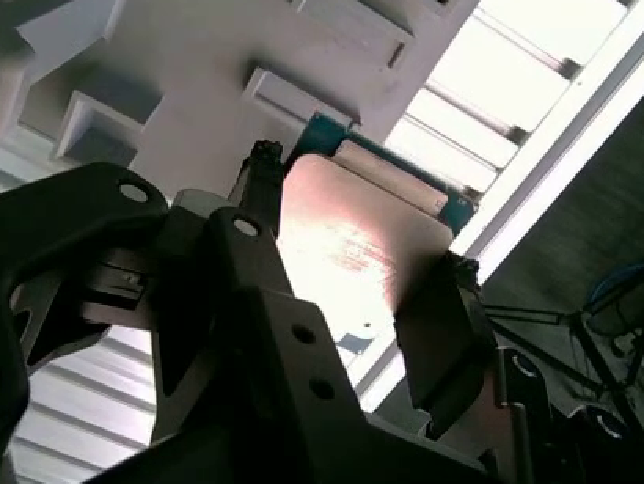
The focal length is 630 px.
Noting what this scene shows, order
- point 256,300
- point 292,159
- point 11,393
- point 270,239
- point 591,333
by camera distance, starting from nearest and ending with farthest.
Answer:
point 11,393 → point 256,300 → point 270,239 → point 292,159 → point 591,333

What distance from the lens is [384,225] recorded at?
146mm

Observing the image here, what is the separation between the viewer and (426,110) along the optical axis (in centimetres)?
32.4

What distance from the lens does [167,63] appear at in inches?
11.96

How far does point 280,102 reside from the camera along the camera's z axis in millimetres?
303

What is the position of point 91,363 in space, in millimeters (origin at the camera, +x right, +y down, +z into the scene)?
(-152, 81, 405)

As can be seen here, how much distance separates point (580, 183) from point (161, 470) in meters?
1.33

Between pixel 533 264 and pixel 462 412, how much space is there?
1328 millimetres

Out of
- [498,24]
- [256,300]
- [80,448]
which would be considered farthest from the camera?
[80,448]

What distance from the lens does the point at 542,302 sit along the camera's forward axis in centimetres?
142.1

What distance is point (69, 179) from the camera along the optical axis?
100 mm

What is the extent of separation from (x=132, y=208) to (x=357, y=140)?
0.180ft

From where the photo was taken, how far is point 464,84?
31.8 cm

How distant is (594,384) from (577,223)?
0.37m

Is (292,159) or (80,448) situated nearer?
(292,159)

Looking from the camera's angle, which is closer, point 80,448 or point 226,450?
point 226,450

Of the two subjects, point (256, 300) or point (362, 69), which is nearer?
point (256, 300)

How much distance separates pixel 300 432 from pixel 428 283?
87 millimetres

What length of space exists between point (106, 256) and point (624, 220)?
139.3 centimetres

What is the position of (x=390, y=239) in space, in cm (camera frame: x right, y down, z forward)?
(1.6, 0.0, 14.8)

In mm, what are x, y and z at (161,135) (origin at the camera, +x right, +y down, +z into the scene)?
(-83, -54, 322)

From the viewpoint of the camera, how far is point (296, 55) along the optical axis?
0.992 feet

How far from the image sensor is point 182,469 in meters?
0.07
